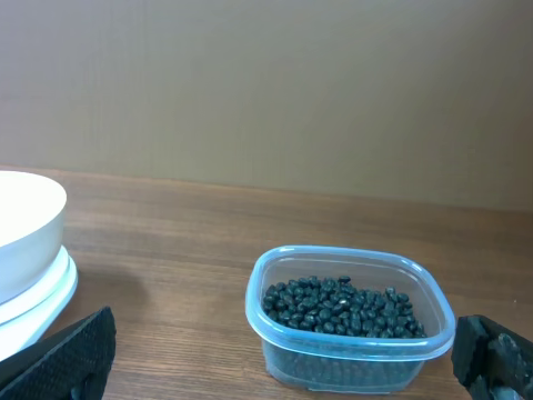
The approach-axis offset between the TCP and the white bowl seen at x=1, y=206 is 24.7 centimetres.
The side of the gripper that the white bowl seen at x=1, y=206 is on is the left.
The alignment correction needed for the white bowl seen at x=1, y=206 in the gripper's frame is 29.0 centimetres to the left and 8.3 centimetres down.
